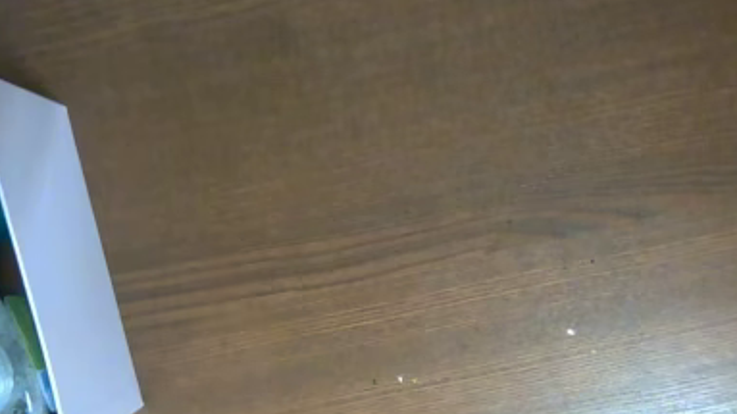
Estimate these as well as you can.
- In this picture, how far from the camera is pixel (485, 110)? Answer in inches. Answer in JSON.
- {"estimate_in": 15.2}
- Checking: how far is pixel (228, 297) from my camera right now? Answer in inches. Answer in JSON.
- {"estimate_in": 15.1}
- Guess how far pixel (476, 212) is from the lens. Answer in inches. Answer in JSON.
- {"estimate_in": 15.1}
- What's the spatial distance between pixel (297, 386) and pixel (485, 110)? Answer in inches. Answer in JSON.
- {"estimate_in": 8.1}
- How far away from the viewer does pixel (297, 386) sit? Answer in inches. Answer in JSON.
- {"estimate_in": 15.0}
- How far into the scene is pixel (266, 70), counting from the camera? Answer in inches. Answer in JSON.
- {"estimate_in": 15.3}
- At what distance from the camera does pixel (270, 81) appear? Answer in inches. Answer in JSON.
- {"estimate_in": 15.3}
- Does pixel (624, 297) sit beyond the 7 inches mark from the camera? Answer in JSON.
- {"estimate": true}
